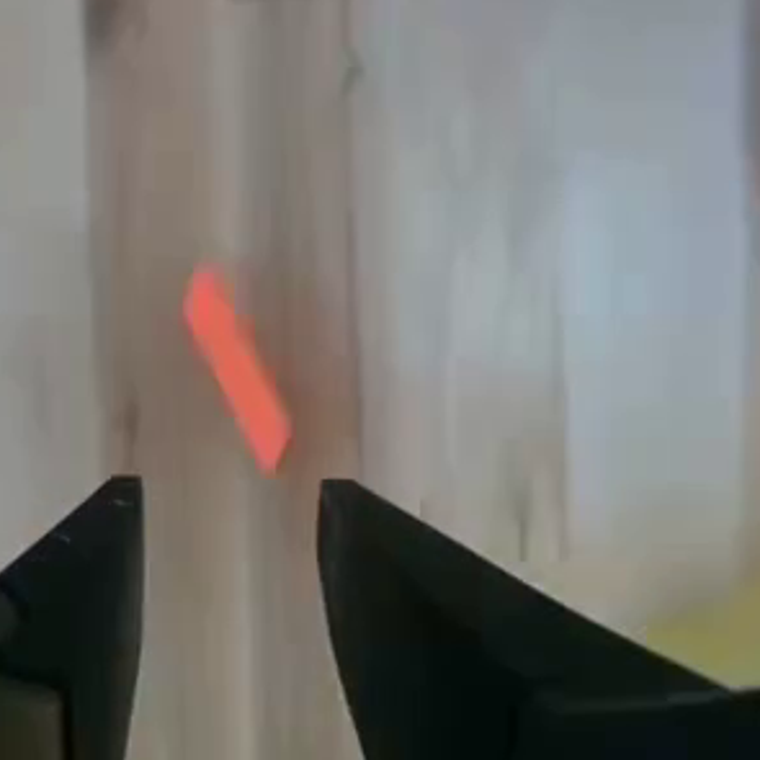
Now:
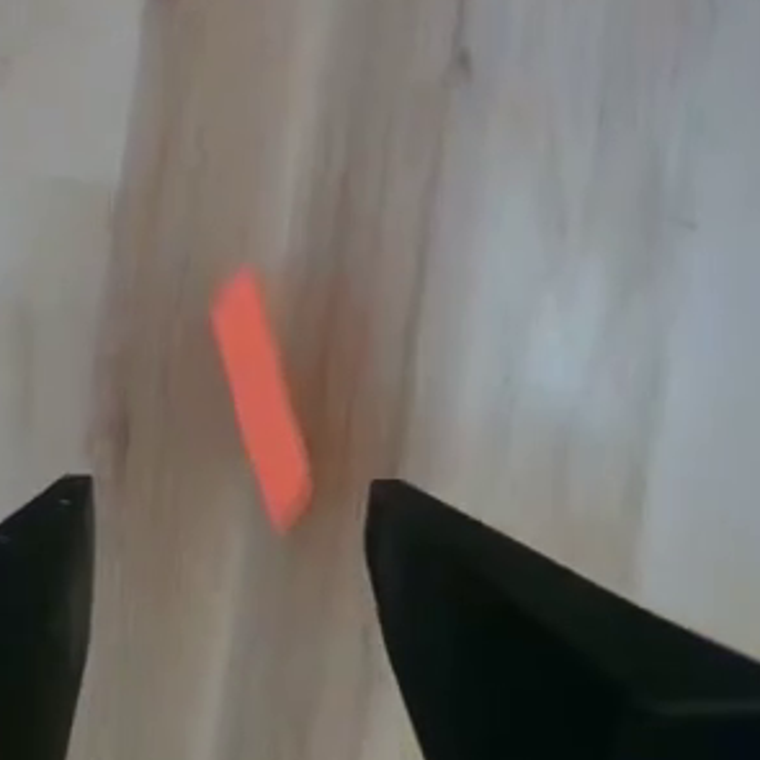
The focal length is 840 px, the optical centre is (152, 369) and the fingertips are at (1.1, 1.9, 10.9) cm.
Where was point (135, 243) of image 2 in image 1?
[110, 263]
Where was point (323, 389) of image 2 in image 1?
[288, 356]
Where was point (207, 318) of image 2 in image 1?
[181, 314]
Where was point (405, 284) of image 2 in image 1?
[340, 261]
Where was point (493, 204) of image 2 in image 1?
[400, 187]
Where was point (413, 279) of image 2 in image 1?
[346, 255]
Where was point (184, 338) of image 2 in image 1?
[166, 334]
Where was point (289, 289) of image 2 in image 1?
[245, 279]
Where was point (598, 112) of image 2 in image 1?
[467, 93]
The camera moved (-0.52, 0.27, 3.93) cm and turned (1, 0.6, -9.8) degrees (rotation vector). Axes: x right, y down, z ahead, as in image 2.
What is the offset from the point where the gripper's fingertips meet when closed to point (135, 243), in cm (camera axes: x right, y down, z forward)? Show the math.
In image 1: (110, 263)
Lens distortion: small
Without the rotation = (110, 263) rotated by (-1, -0.6, 9.8) degrees = (119, 271)
Parallax in y = 271 - 243 = 28 px
Pixels from centre = 271 - 369 = -98 px
Depth = (focal length · move down - pixels from centre · move ahead) / parallax = (840 · 0.27 - (-98) · 3.93) / 28 = (226.8 - (-385.14)) / 28 = 611.94 / 28 = 21.9 cm
Right of the camera = (x - centre x) · depth / focal length = (135 - 152) · 21.9 / 840 = -0.4 cm
Down from the camera = (y - centre y) · depth / focal length = (243 - 369) · 21.9 / 840 = -3.3 cm
From the fingertips = (right, down, depth) - fingertips = (-0.4, -3.3, 21.9) - (1.1, 1.9, 10.9) = (-1.5, -5.2, 11.0) cm
Is that point where the fingertips would close? no
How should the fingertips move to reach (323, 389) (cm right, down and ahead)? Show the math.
In image 1: (288, 356)
Lens distortion: small
Without the rotation = (288, 356) rotated by (-1, -0.6, 9.8) degrees = (278, 393)
Parallax in x = 278 - 323 = -45 px
Pixels from centre = 278 - 152 = 126 px
Depth = (focal length · move right - pixels from centre · move ahead) / parallax = (840 · (-0.52) - 126 · 3.93) / (-45) = (-436.8 - 495.18) / (-45) = -931.98 / (-45) = 20.7 cm
Right of the camera = (x - centre x) · depth / focal length = (323 - 152) · 20.7 / 840 = 4.2 cm
Down from the camera = (y - centre y) · depth / focal length = (389 - 369) · 20.7 / 840 = 0.5 cm
From the fingertips = (right, down, depth) - fingertips = (4.2, 0.5, 20.7) - (1.1, 1.9, 10.9) = (3.1, -1.4, 9.8) cm
Is that point where the fingertips would close? no
